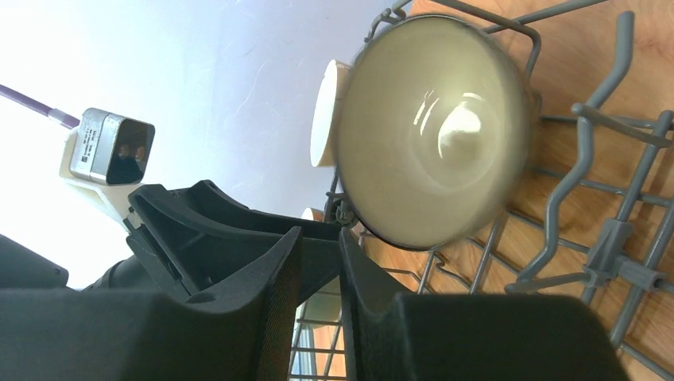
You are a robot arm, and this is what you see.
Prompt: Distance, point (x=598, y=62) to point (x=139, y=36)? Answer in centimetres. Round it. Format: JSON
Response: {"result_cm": 51}

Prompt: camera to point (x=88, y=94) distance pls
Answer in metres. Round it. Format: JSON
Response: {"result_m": 0.49}

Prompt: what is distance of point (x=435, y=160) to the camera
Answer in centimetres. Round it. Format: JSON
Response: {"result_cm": 22}

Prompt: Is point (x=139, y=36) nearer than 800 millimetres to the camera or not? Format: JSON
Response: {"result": true}

